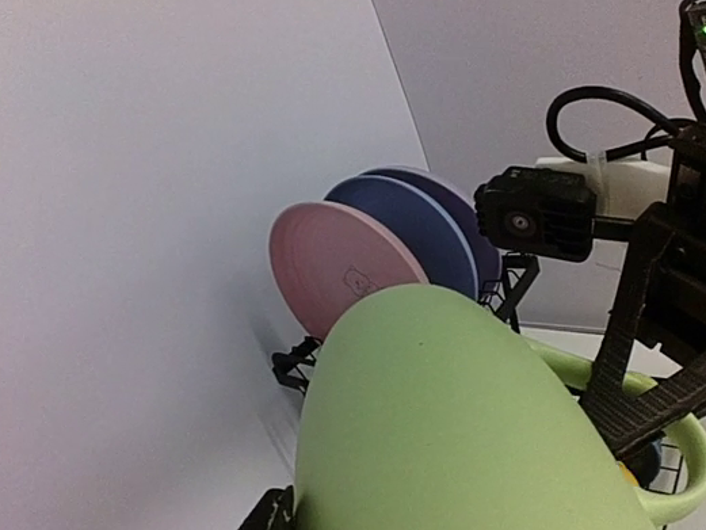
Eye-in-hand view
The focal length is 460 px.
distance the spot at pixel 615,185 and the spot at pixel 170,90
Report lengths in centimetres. 48.4 cm or so.
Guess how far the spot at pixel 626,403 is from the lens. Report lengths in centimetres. That's 11.3 cm.
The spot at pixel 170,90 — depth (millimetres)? The spot at pixel 170,90 sits about 489 mm away.
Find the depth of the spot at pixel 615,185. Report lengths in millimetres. Around 174 mm.
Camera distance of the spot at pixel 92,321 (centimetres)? It's 43.3 cm away.
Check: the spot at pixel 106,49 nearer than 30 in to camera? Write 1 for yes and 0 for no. 1
